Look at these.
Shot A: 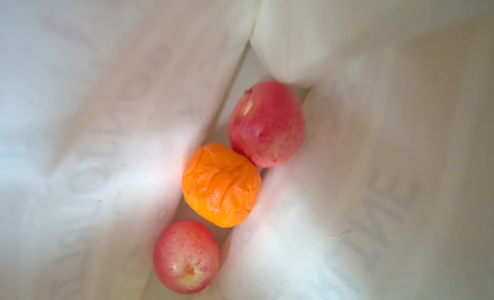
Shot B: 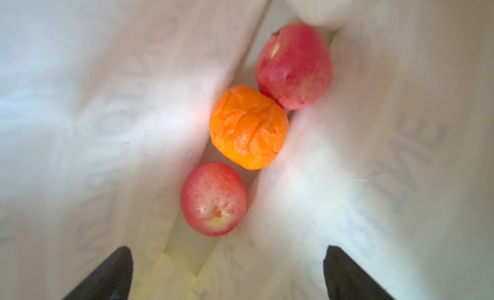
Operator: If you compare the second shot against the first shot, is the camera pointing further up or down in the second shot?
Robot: down
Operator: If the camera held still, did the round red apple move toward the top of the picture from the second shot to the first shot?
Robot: no
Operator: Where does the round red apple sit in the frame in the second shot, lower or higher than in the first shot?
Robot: higher
